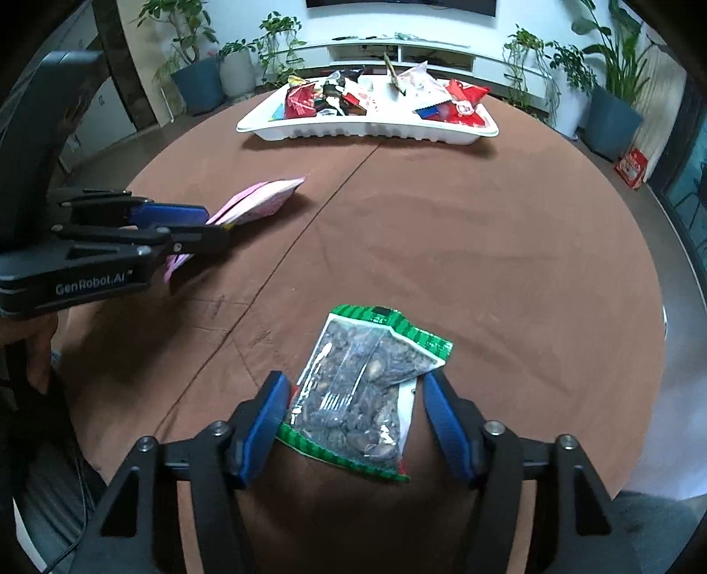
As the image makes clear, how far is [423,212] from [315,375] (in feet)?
0.429

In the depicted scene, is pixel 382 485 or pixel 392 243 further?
pixel 392 243

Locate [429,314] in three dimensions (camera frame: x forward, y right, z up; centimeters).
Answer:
(14.0, 3.9, -0.5)

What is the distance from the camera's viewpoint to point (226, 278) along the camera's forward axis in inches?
6.28

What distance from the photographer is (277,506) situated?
96 millimetres

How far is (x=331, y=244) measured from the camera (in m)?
0.167

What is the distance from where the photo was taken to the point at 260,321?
0.144m

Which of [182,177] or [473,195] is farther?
[182,177]

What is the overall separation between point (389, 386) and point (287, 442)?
5.2cm

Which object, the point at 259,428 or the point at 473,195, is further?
the point at 473,195

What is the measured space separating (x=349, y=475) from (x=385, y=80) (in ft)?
1.168

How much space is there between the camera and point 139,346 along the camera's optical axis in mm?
138

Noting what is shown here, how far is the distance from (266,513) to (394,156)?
0.274 metres

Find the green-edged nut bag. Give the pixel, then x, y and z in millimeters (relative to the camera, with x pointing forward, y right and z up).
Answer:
(367,384), at (113, 5, -34)

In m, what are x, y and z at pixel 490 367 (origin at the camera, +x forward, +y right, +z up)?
(0.124, 0.069, -0.031)

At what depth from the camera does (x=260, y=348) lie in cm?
13.6

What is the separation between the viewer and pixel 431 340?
0.127 meters

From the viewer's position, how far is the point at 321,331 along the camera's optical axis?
138 mm
